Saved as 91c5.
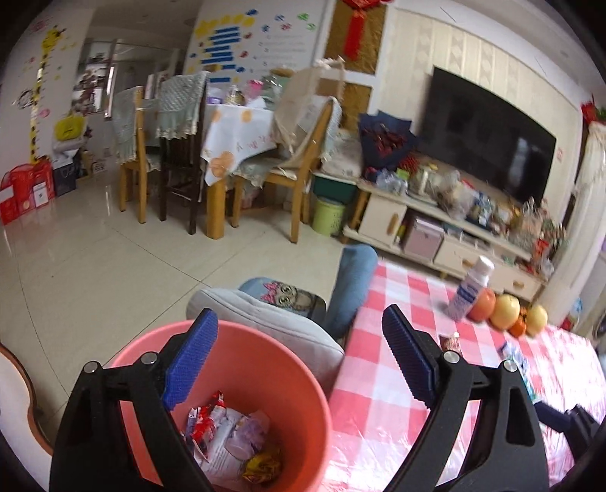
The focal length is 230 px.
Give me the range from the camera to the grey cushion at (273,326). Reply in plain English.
30.0 centimeters from the camera.
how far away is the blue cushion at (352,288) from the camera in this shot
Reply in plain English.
40.8 centimeters.
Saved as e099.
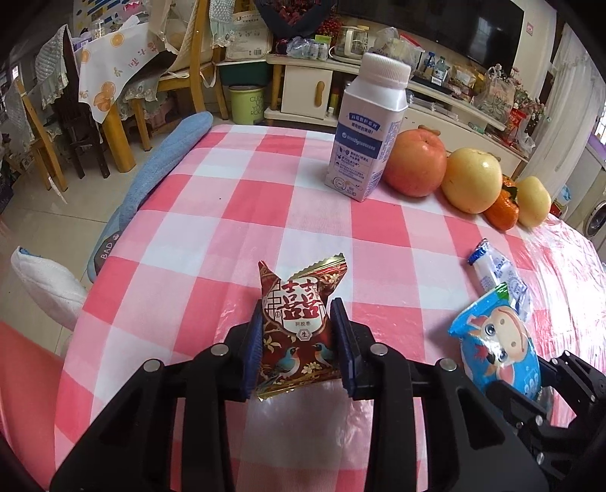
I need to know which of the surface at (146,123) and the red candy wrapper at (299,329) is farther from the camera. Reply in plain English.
That would be the surface at (146,123).
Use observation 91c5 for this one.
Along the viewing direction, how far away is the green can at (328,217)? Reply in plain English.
Close to 157.9 centimeters.
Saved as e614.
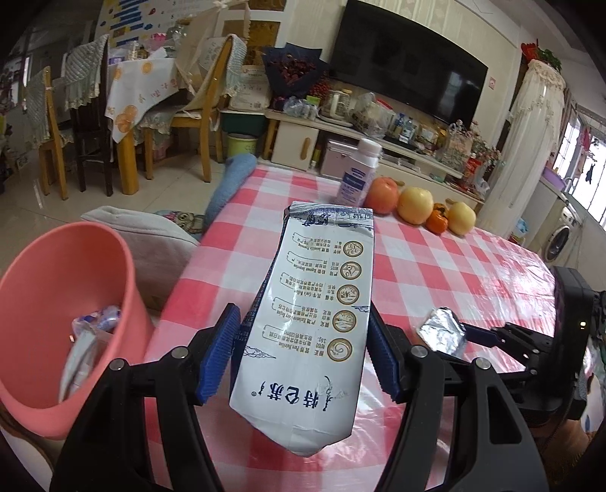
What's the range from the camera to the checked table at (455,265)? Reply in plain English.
It's 37.1 centimeters away.
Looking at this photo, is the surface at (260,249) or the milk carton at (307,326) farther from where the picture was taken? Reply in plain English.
The surface at (260,249), it's more distant.
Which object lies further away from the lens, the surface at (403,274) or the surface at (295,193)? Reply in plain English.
The surface at (295,193), by depth.
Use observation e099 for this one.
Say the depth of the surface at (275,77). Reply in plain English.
98.2 centimeters.
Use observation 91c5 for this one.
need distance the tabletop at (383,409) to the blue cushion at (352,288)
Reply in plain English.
About 22.8 centimeters.
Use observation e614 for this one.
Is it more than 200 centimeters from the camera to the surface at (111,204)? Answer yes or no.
No
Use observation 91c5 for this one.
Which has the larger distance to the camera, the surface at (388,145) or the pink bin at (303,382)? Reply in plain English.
The surface at (388,145), it's more distant.
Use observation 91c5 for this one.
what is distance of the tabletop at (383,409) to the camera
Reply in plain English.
Roughly 21.3 centimeters.
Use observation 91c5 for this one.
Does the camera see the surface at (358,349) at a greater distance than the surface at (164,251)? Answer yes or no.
No
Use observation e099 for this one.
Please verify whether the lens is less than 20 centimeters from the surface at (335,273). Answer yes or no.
Yes
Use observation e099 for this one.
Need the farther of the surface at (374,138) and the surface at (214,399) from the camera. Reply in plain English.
The surface at (374,138), it's more distant.
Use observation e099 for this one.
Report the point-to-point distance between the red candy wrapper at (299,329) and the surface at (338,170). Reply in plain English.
15.8 centimeters or so.
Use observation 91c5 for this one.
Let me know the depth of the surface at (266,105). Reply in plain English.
Around 115.3 centimeters.
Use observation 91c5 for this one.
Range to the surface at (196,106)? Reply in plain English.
Maybe 87.0 centimeters.
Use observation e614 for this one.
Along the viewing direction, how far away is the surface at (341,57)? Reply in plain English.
It's roughly 116.8 centimeters from the lens.
